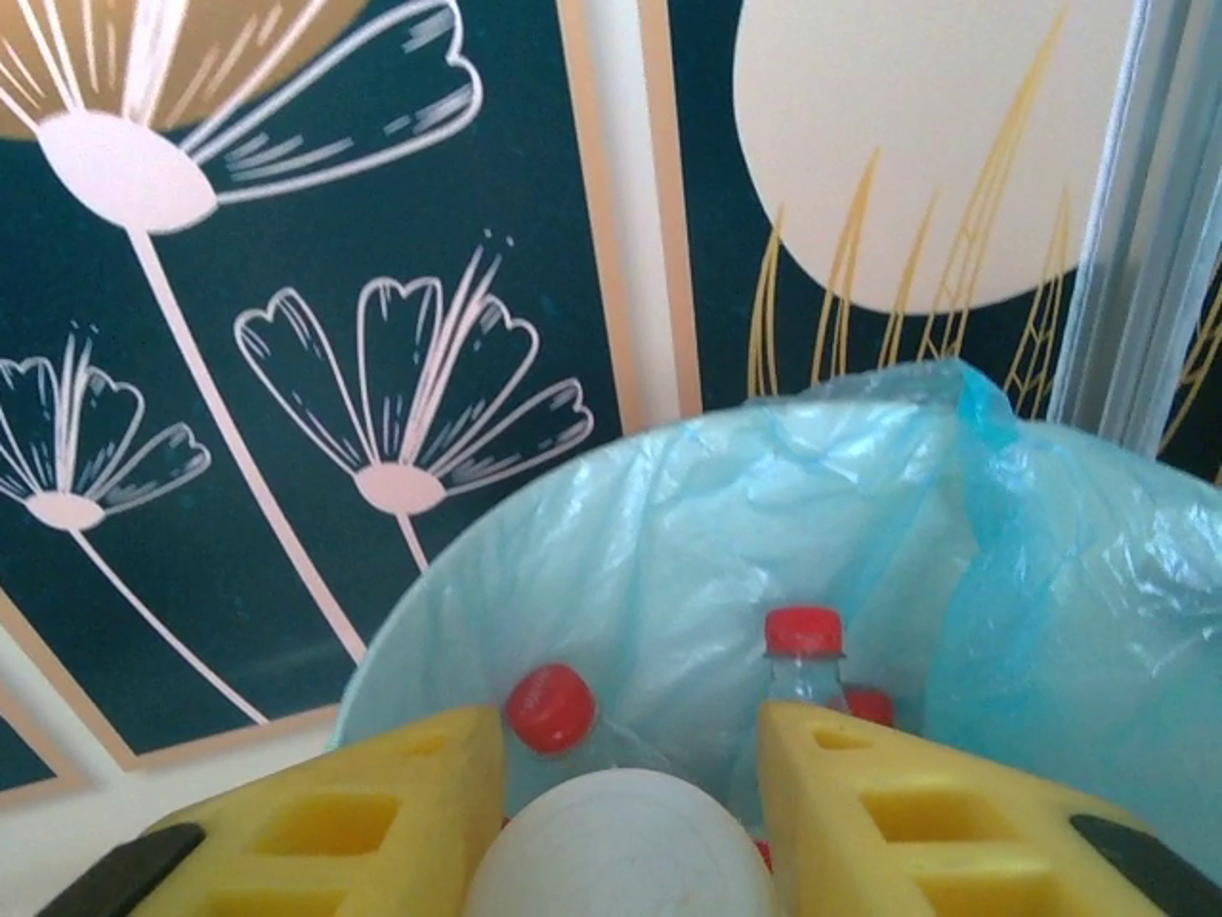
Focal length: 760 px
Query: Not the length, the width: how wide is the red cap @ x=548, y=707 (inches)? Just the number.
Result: 1.2
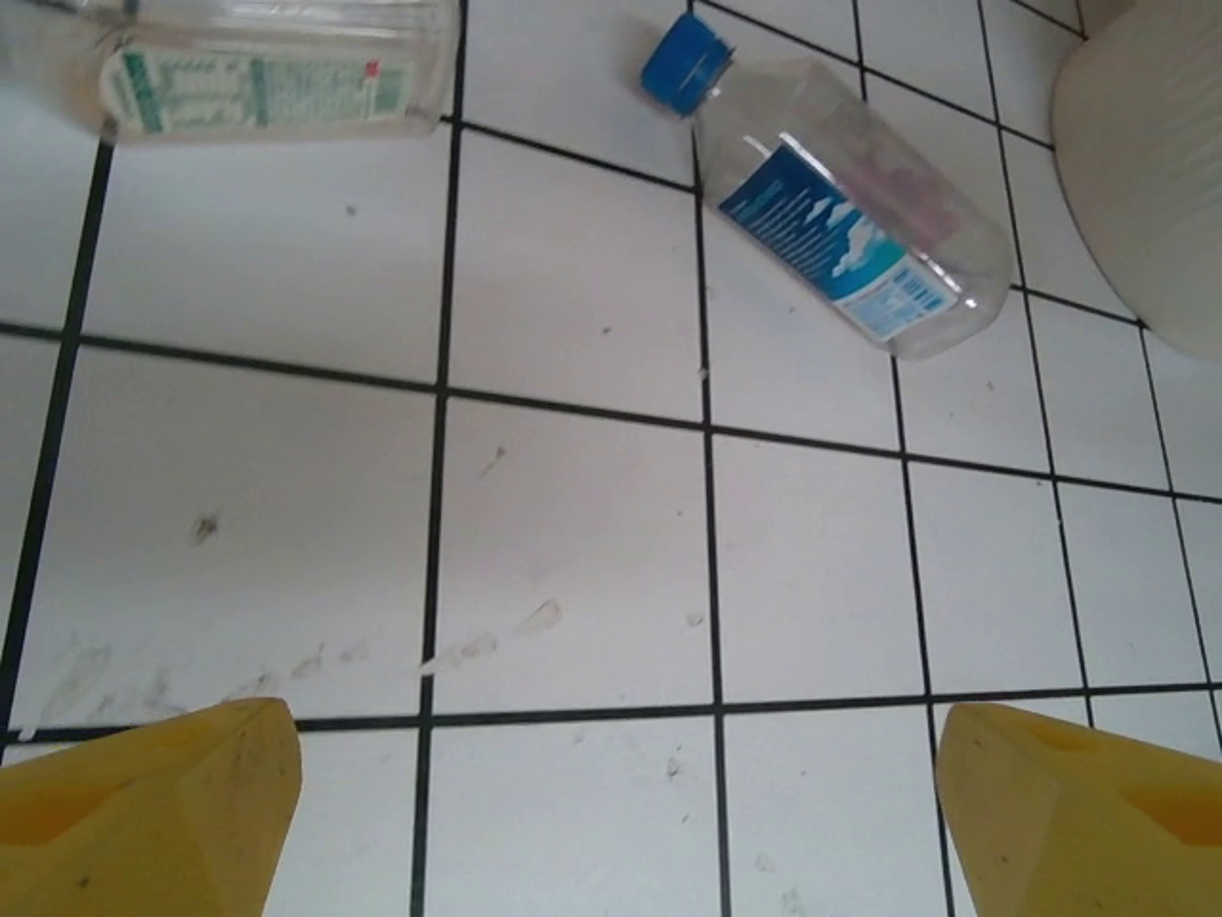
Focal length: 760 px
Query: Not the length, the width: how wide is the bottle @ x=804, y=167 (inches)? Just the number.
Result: 2.5
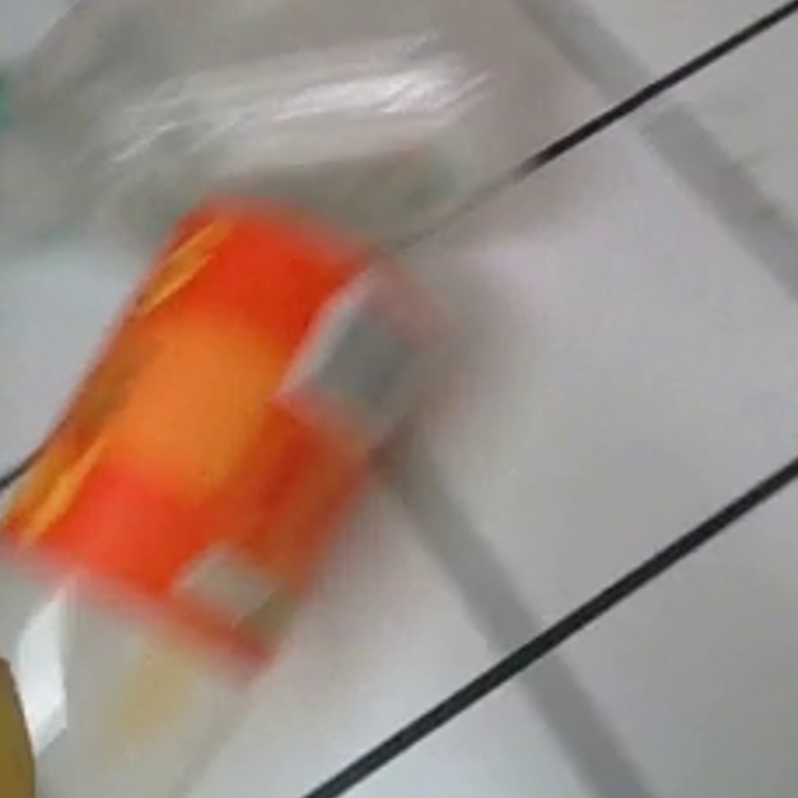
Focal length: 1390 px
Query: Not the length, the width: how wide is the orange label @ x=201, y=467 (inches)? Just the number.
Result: 2.2
